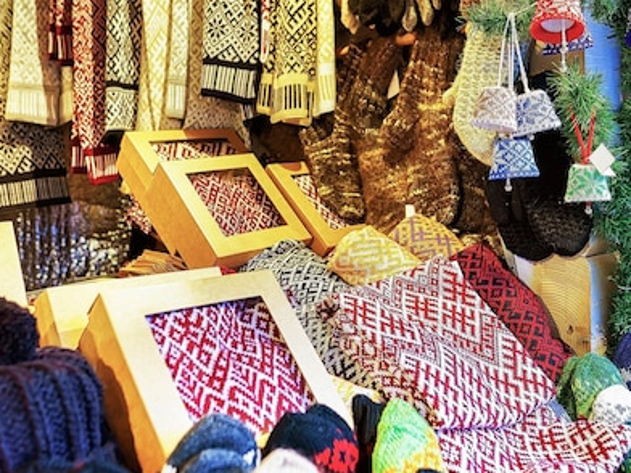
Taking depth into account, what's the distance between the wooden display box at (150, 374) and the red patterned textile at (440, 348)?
41.4 cm
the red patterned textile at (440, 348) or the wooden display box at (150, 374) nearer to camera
The wooden display box
